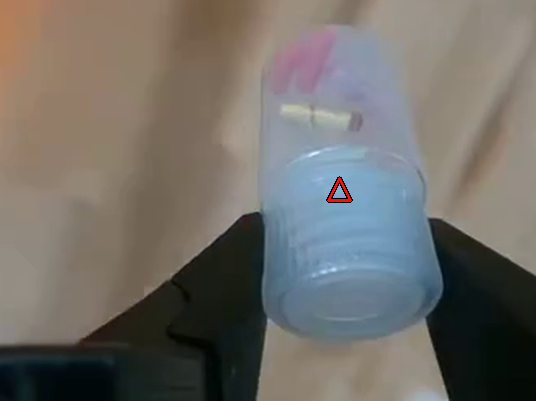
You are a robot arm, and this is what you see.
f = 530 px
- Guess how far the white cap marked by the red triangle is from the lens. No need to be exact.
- 4 inches
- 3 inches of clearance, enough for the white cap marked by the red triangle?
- yes
